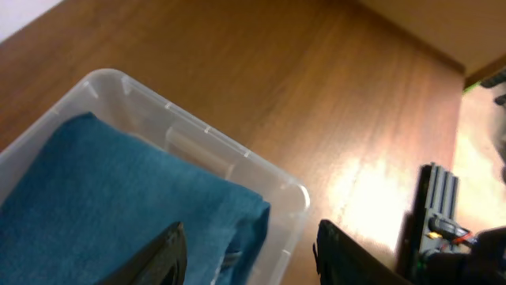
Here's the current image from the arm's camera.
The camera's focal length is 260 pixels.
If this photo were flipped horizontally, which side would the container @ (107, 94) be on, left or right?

Right.

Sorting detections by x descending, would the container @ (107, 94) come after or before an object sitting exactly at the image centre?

After.

